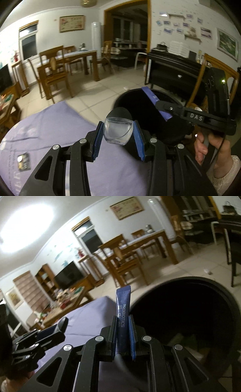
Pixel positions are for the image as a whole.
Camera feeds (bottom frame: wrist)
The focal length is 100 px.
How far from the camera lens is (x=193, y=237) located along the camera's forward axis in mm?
1874

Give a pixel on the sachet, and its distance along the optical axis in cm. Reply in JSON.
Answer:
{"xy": [123, 306], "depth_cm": 13.8}

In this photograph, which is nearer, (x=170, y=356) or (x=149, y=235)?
(x=170, y=356)

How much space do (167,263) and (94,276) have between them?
2453 mm

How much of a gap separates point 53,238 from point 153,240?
3.612m

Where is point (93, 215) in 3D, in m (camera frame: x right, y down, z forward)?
(-0.943, -2.695, 2.659)

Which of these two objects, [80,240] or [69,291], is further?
[80,240]

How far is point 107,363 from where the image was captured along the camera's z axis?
18.8 centimetres

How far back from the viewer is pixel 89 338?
0.288 m

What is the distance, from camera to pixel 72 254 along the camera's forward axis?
326.2 centimetres

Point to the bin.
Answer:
[186, 313]

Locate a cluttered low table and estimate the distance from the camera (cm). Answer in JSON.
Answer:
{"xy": [65, 303], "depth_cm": 180.4}

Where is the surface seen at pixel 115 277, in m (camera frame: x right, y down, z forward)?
(-0.108, -0.342, 2.113)

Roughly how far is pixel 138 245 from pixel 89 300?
5.414ft

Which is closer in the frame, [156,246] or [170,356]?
[170,356]

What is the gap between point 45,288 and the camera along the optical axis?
348.0 centimetres

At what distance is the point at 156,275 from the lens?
1.921m

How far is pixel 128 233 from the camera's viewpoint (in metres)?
3.020

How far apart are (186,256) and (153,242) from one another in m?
1.211

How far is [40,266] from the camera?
330.0 centimetres

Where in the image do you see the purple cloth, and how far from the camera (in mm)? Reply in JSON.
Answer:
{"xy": [87, 316], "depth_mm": 414}
